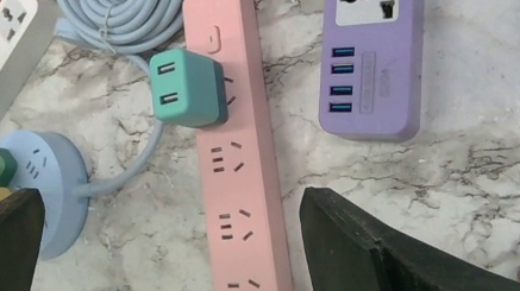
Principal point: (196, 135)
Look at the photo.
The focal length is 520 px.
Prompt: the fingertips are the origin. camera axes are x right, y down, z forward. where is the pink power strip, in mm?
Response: [41, 72, 157]

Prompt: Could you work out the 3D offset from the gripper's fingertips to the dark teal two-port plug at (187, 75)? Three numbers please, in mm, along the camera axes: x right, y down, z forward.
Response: [2, -52, 143]

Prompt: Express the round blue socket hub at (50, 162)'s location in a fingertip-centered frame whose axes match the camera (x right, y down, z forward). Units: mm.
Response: [-108, 3, 257]

